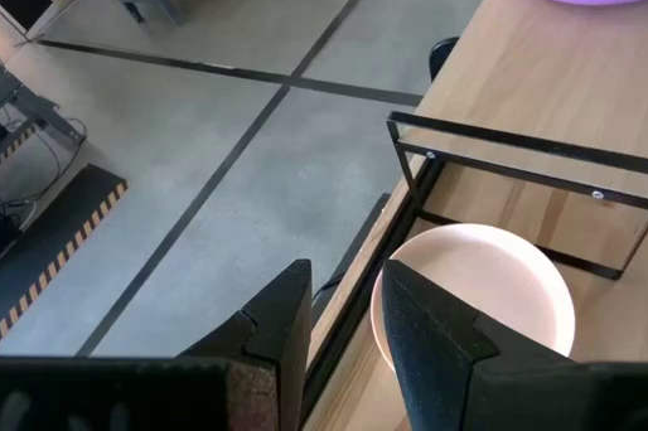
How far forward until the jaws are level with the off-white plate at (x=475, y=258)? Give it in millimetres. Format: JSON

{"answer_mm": 300}

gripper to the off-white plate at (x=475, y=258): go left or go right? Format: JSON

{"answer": "right"}

